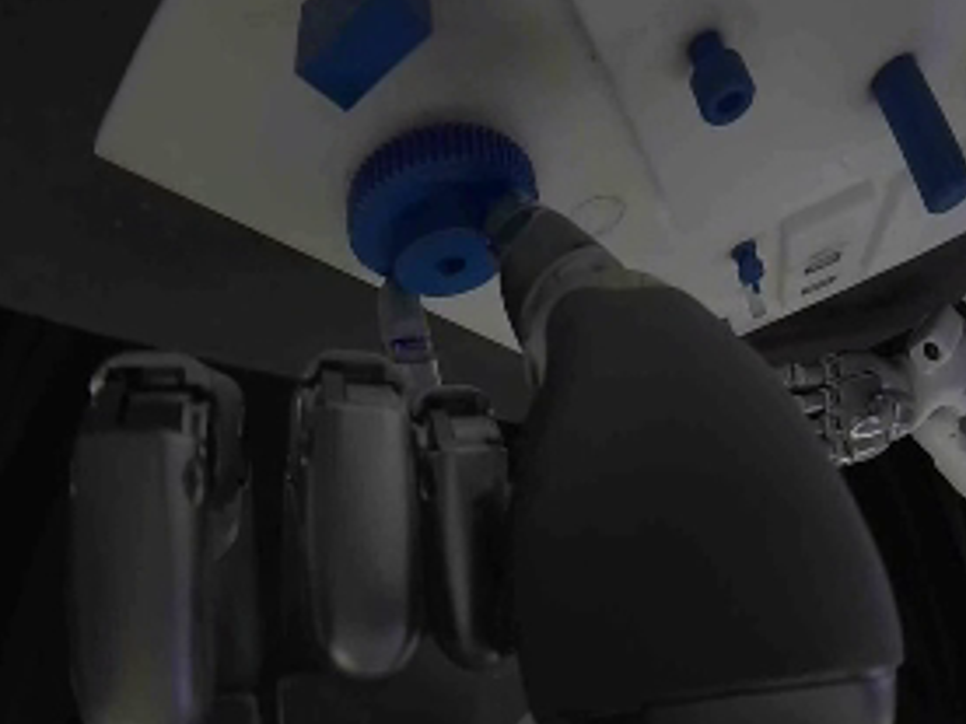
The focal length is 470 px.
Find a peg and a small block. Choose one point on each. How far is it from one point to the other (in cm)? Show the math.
Peg: at (715, 75), depth ≈ 9.1 cm
Small block: at (358, 5), depth ≈ 6.4 cm
Offset across the image ≈ 6.8 cm
Depth offset = 9.1 − 6.4 = 2.7 cm
Total distance = √(offset across the image² + depth offset²) = √(6.8² + 2.7²) = 7.3 cm
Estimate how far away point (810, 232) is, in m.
0.207
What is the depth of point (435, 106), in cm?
11.6
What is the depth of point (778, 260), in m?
0.243
